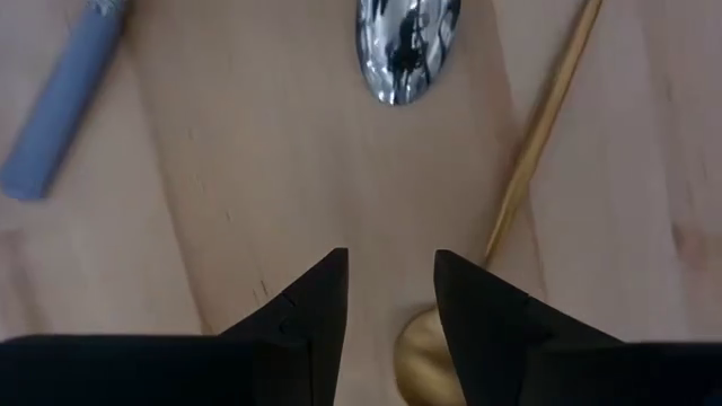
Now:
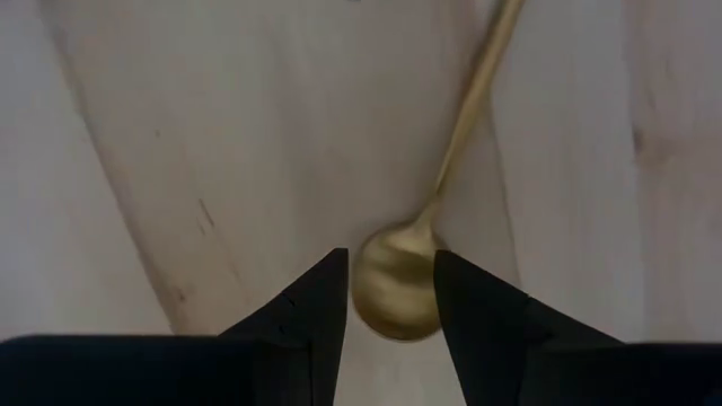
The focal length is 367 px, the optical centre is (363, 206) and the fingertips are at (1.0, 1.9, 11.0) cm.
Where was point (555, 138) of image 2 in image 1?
[593, 231]
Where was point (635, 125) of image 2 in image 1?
[674, 223]
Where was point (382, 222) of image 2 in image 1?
[422, 305]
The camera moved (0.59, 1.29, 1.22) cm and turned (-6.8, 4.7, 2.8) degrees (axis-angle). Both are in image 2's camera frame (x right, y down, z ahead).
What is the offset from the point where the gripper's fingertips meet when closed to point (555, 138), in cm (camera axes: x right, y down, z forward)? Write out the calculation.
Same point in image 1: (593, 231)
Lens distortion: small
Without the rotation = (593, 231) rotated by (6.8, -4.7, -2.8) degrees = (553, 177)
Parallax in y = 177 - 138 = 39 px
Pixels from centre = 177 - 206 = -29 px
Depth = (focal length * move down - pixels from centre * move ahead) / parallax = (367 * 1.29 - (-29) * 1.22) / 39 = (473.43 - (-35.38)) / 39 = 508.81 / 39 = 13.0 cm
Right of the camera = (x - centre x) * depth / focal length = (555 - 363) * 13.0 / 367 = 6.8 cm
Down from the camera = (y - centre y) * depth / focal length = (138 - 206) * 13.0 / 367 = -2.4 cm
Offset = (right, down, depth) - fingertips = (6.8, -2.4, 13.0) - (1.0, 1.9, 11.0) = (5.8, -4.3, 2.0) cm
Would closing now pinch that exact spot? no
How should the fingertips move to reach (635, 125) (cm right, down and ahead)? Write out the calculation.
Same point in image 1: (674, 223)
Lens distortion: small
Without the rotation = (674, 223) rotated by (6.8, -4.7, -2.8) degrees = (626, 166)
Parallax in y = 166 - 125 = 41 px
Pixels from centre = 166 - 206 = -40 px
Depth = (focal length * move down - pixels from centre * move ahead) / parallax = (367 * 1.29 - (-40) * 1.22) / 41 = (473.43 - (-48.8)) / 41 = 522.23 / 41 = 12.7 cm
Right of the camera ~ 9.6 cm
Down from the camera ~ -2.8 cm
Offset = (right, down, depth) - fingertips = (9.6, -2.8, 12.7) - (1.0, 1.9, 11.0) = (8.6, -4.7, 1.7) cm
Would closing now pinch that exact spot? no
